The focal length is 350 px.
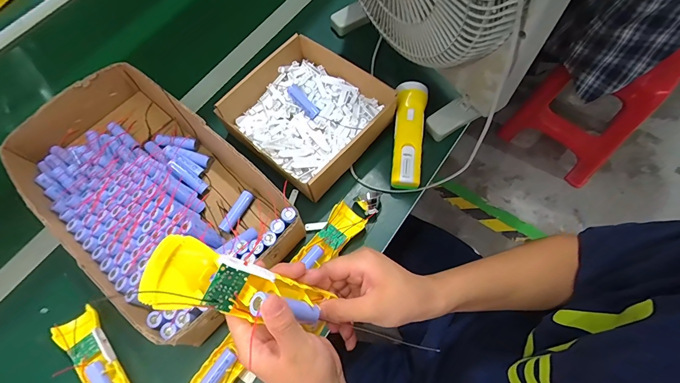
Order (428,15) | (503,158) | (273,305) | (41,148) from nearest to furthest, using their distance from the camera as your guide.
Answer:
(273,305), (428,15), (41,148), (503,158)

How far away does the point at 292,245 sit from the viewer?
477 mm

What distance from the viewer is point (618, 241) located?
370 mm

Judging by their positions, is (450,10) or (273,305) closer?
(273,305)

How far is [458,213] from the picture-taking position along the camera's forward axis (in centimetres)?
133.9

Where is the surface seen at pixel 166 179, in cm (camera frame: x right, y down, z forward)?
(-24.2, -1.6, 48.9)

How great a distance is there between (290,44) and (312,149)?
0.620 ft

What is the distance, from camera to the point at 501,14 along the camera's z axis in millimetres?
367

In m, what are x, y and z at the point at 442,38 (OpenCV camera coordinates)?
(0.127, -0.189, 0.436)

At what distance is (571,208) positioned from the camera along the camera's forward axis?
1379 mm

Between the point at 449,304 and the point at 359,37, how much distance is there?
494 mm

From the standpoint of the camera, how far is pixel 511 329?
0.440 m

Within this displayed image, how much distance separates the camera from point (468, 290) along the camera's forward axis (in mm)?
365

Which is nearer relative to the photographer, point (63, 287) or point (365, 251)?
point (365, 251)

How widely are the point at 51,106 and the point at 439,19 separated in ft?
1.927

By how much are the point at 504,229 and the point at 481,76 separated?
38.50 inches

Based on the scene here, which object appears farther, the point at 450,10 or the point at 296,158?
the point at 296,158

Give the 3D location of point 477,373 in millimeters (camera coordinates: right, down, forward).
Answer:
(171, 226, 436)

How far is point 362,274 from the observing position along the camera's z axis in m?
0.329

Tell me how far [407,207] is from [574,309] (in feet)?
0.798

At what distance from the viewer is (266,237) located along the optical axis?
441 mm

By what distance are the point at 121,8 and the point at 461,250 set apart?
1123 mm

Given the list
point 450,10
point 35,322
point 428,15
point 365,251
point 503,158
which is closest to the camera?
point 365,251
